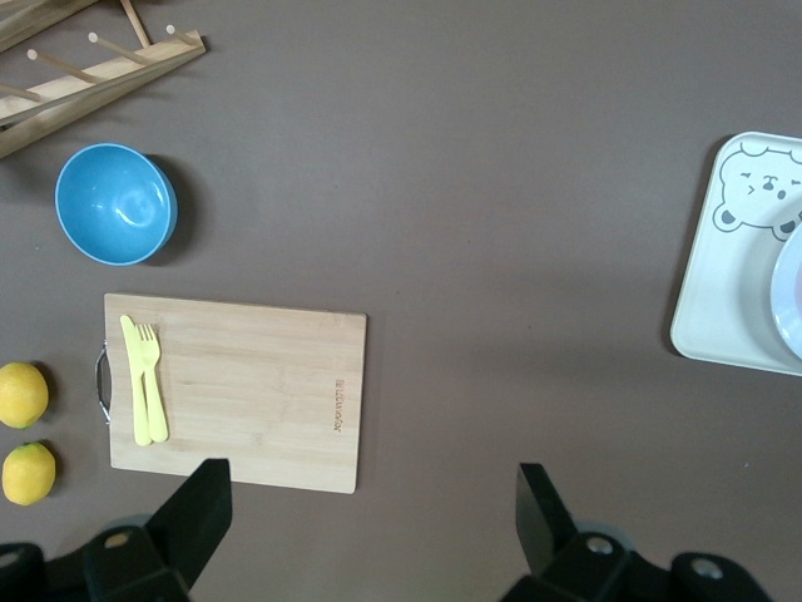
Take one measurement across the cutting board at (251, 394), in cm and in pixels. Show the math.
Actual size ~ 32.2 cm
Opposite edges: (112, 383), (359, 403)
Size in pixels = sqrt((359 - 112)**2 + (403 - 383)**2) = 248 px
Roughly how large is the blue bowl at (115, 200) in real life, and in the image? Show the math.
Actual size ~ 13.0 cm
Opposite edges: (74, 244), (153, 165)
Size in pixels = sqrt((153 - 74)**2 + (244 - 165)**2) = 112 px
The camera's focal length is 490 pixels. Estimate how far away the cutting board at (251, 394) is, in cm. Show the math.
Depth = focal length * actual size / size in pixels = 490 * 32.2 / 248 = 63.6 cm
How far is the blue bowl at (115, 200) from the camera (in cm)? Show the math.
Depth = focal length * actual size / size in pixels = 490 * 13.0 / 112 = 56.9 cm
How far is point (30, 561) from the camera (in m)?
0.10
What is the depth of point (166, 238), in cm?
55.3
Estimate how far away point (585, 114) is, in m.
0.55
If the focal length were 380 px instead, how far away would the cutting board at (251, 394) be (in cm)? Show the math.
Depth = focal length * actual size / size in pixels = 380 * 32.2 / 248 = 49.3 cm
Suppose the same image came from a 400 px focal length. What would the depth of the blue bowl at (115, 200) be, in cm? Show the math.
Depth = focal length * actual size / size in pixels = 400 * 13.0 / 112 = 46.4 cm
